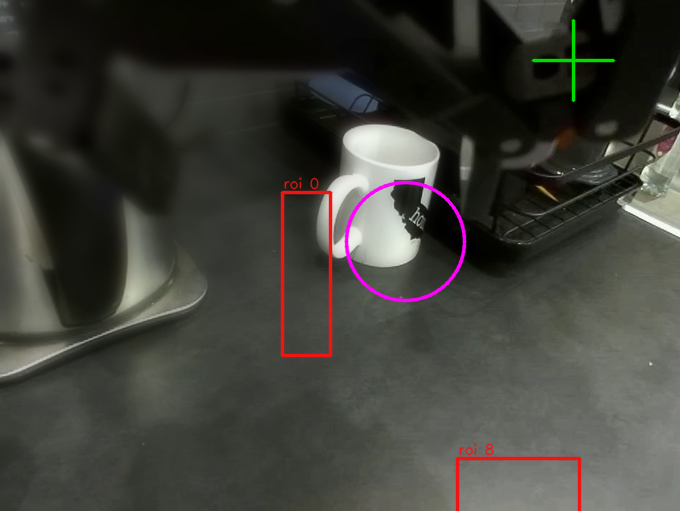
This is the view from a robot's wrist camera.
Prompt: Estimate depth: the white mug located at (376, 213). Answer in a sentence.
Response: From where the picture was taken, the white mug located at (376, 213) is about 45.7 centimeters away.

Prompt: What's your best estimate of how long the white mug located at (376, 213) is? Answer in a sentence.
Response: The longest measurement of the white mug located at (376, 213) is around 13.3 centimeters.

